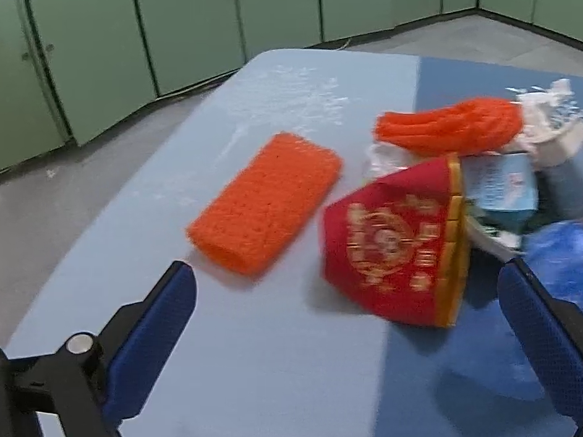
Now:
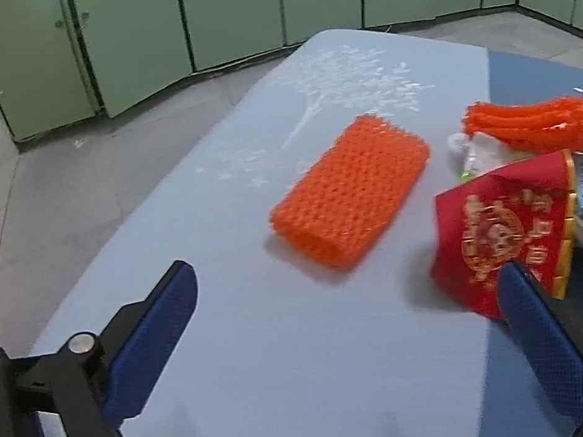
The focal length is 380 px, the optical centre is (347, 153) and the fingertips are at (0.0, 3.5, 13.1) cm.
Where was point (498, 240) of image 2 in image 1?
[387, 245]
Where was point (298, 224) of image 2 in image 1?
[208, 238]
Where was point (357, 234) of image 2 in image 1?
[260, 244]
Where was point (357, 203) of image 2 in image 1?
[261, 216]
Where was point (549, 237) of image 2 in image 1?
[436, 239]
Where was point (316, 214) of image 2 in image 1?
[223, 228]
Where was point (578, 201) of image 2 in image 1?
[477, 202]
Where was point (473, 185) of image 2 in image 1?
[361, 193]
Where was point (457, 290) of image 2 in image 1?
[354, 293]
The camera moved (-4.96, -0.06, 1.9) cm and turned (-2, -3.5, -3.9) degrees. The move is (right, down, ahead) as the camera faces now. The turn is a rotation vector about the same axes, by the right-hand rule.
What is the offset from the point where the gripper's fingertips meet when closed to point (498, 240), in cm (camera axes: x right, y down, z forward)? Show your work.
In image 1: (387, 245)
Lens distortion: too large to triangulate
Depth ≈ 18.8 cm
Right of the camera ≈ 8.1 cm
Down from the camera ≈ 4.6 cm
From the fingertips = (right, down, depth) - fingertips = (8.1, 4.6, 18.8) - (0.0, 3.5, 13.1) = (8.1, 1.1, 5.7) cm
Between the fingers? no
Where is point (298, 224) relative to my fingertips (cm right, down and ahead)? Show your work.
In image 1: (208, 238)
Lens distortion: too large to triangulate
Depth ≈ 21.6 cm
Right of the camera = (x - centre x) · depth / focal length = (298 - 347) · 21.6 / 380 = -2.8 cm
Down from the camera = (y - centre y) · depth / focal length = (224 - 153) · 21.6 / 380 = 4.0 cm
From the fingertips = (right, down, depth) - fingertips = (-2.8, 4.0, 21.6) - (0.0, 3.5, 13.1) = (-2.8, 0.5, 8.5) cm
Between the fingers? no
